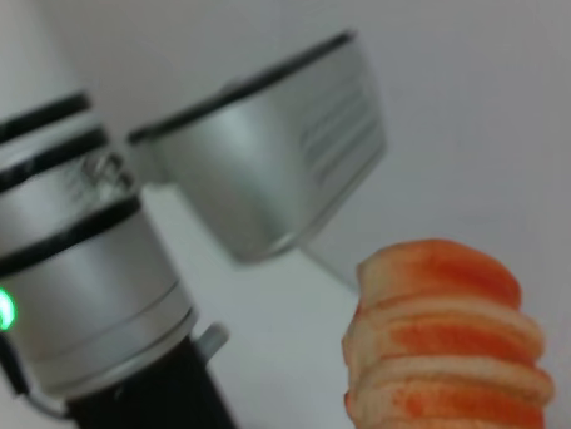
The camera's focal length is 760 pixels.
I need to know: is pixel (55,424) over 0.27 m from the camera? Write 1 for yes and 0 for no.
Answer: 1
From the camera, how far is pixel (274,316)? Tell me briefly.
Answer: Close to 0.613 m.
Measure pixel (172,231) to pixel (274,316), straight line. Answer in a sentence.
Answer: I get 0.150 m.
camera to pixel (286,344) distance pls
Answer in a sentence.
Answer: The camera is 0.586 m from pixel (286,344).
